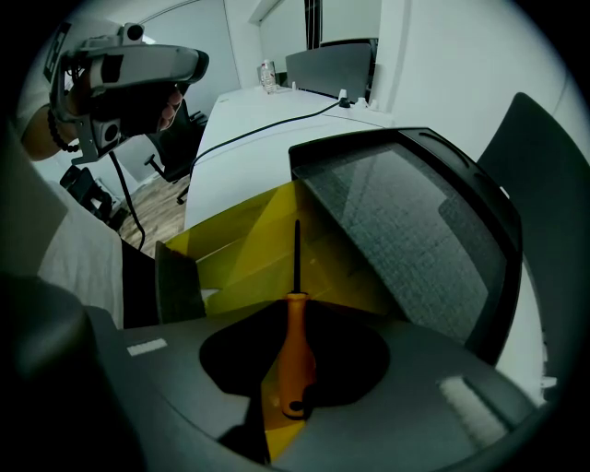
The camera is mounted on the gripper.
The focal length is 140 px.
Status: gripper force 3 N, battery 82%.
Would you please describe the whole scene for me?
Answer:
A wide-angle view shows a white table in a room with pale walls and dark chairs. In front is an open box with a yellow interior and a grey-lined lid, with an orange-handled screwdriver in the middle of the view. On the left, a person wearing a dark beaded bracelet holds a grey and black device with a cable.
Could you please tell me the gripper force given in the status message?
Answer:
The gripper force is 3 N.
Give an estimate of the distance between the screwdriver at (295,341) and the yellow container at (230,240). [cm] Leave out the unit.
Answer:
11.6
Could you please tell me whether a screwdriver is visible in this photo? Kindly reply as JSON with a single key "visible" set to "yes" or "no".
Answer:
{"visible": "yes"}
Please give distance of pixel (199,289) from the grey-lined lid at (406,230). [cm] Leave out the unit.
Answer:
18.9
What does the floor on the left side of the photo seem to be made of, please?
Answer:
Wood or wood-look planks
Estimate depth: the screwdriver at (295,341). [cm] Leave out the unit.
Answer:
10.0
